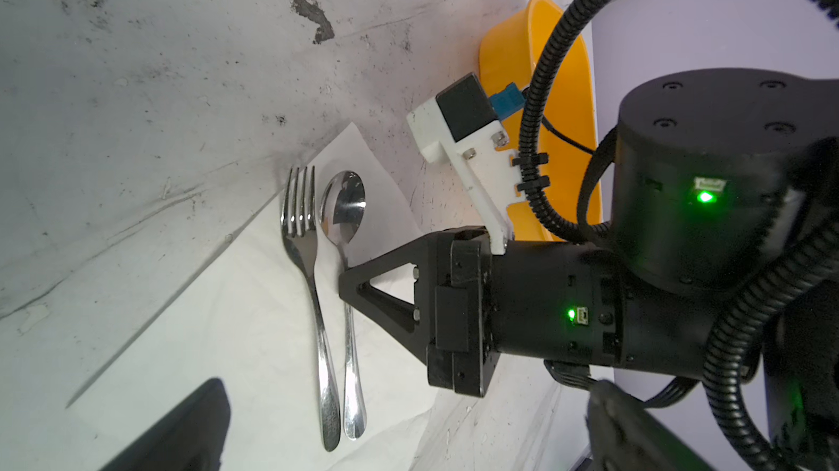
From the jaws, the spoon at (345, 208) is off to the left as seen in the photo.
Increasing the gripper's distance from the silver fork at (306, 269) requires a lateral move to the right.
